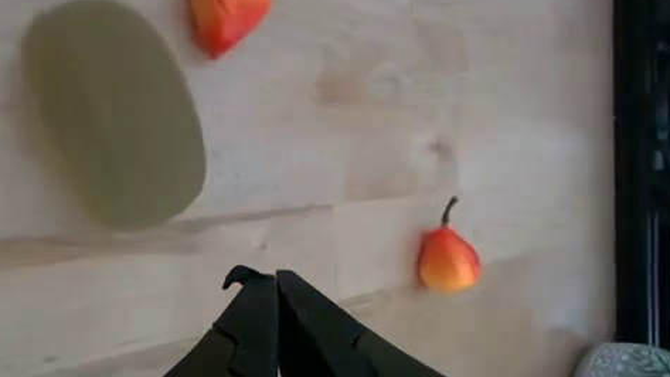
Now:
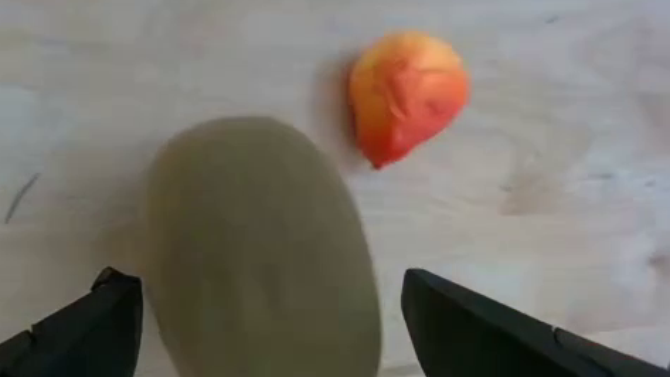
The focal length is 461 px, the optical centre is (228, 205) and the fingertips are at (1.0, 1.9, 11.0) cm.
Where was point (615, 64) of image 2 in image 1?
out of view
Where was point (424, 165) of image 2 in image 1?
[251, 61]
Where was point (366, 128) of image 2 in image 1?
[203, 28]
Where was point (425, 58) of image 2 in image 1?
out of view
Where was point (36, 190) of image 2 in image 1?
out of view
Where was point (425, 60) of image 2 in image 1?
out of view
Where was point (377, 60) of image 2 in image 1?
out of view
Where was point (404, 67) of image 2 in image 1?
out of view
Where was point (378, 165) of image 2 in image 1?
[214, 55]
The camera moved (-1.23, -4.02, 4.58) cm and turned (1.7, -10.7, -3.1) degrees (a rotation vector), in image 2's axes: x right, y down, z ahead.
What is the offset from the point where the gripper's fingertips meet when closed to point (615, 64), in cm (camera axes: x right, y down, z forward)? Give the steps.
Same point in image 1: out of view, so can't triangulate
Depth by eye: about 17.4 cm
Right of the camera: about 14.8 cm
Down from the camera: about -5.4 cm
From the fingertips = (right, down, depth) - fingertips = (14.8, -5.4, 17.4) - (1.0, 1.9, 11.0) = (13.8, -7.3, 6.4) cm
Would closing now pinch that exact spot? no
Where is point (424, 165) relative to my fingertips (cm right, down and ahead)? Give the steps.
Same point in image 1: (251, 61)
Lens distortion: small
Without the rotation = (251, 61) rotated by (-1.7, 10.7, 3.1) degrees = (346, 76)
Shift in y = 76 - 165 = -89 px
Pixels from centre = 76 - 205 = -129 px
Depth = (focal length * move down - pixels from centre * move ahead) / shift = (461 * (-4.02) - (-129) * 4.58) / (-89) = (-1853.22 - (-590.82)) / (-89) = -1262.4 / (-89) = 14.2 cm
Right of the camera = (x - centre x) * depth / focal length = (424 - 228) * 14.2 / 461 = 6.0 cm
Down from the camera = (y - centre y) * depth / focal length = (165 - 205) * 14.2 / 461 = -1.2 cm
From the fingertips = (right, down, depth) - fingertips = (6.0, -1.2, 14.2) - (1.0, 1.9, 11.0) = (5.0, -3.1, 3.2) cm
Would closing now pinch that exact spot? no
